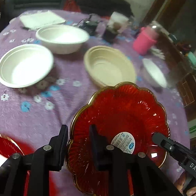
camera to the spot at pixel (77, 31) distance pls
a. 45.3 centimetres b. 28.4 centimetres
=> b. 28.4 centimetres
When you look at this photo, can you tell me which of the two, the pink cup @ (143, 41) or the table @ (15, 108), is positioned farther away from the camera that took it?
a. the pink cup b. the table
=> a. the pink cup
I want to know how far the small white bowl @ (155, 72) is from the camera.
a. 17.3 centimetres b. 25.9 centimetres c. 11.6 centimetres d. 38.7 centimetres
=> d. 38.7 centimetres
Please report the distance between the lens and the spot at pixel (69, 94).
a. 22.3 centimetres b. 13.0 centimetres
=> a. 22.3 centimetres
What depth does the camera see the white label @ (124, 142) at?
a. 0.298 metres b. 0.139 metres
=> b. 0.139 metres
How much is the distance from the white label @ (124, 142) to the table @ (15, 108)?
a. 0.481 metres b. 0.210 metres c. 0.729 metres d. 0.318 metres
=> b. 0.210 metres
